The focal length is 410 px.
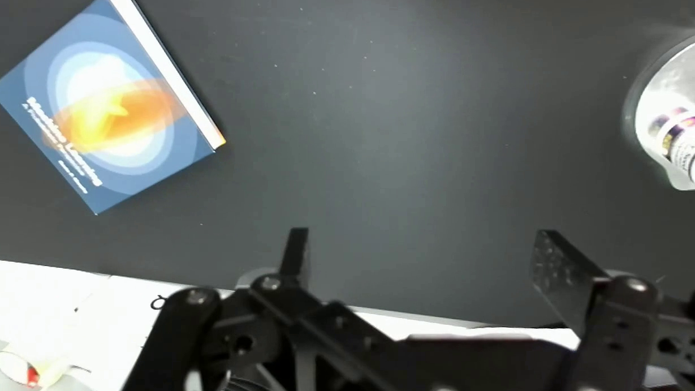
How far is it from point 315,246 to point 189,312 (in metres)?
0.519

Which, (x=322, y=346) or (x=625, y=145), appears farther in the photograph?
(x=625, y=145)

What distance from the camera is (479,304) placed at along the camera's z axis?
611 mm

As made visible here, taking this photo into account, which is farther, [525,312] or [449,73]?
[525,312]

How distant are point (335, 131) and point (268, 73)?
0.349 feet

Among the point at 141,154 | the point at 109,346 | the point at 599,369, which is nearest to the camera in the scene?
the point at 599,369

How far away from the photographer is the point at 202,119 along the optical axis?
1.727ft

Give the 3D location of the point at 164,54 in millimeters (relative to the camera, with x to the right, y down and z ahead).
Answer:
(-223, -172, 506)

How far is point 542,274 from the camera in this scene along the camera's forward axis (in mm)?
154

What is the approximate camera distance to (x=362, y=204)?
56.7cm

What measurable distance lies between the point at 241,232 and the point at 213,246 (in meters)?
0.060

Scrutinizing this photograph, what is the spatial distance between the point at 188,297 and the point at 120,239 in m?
0.666

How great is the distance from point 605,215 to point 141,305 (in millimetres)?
700

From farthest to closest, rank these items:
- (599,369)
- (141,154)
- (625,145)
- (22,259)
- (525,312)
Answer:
1. (22,259)
2. (525,312)
3. (141,154)
4. (625,145)
5. (599,369)

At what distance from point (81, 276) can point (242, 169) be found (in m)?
0.404

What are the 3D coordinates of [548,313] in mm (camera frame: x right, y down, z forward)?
(287, 168, 594)

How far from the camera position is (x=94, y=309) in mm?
679

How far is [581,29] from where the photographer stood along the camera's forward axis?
42.3 centimetres

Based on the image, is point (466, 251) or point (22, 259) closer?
point (466, 251)

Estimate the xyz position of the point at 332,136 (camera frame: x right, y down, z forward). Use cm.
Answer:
(-1.9, -7.5, 52.9)

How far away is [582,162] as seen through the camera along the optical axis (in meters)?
0.484

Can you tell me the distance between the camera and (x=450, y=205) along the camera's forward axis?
543mm

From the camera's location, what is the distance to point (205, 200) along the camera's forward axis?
612 millimetres
